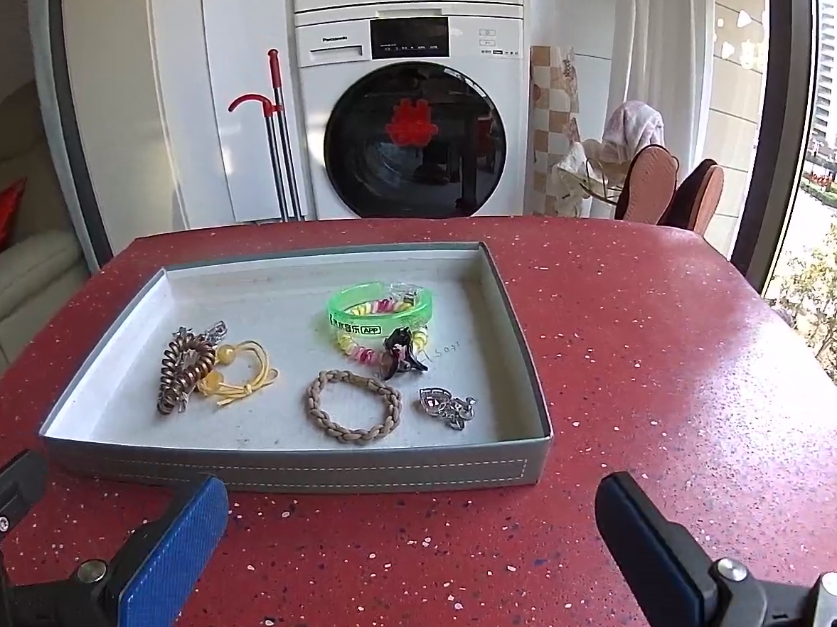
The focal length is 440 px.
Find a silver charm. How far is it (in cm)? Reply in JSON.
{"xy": [435, 401], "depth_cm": 24.6}
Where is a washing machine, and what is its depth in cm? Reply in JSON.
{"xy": [415, 96], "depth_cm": 99.5}
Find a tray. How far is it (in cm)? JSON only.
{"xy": [103, 426], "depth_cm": 24.3}
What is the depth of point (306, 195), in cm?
118.6
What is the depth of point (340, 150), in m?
1.09
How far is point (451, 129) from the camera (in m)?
1.05
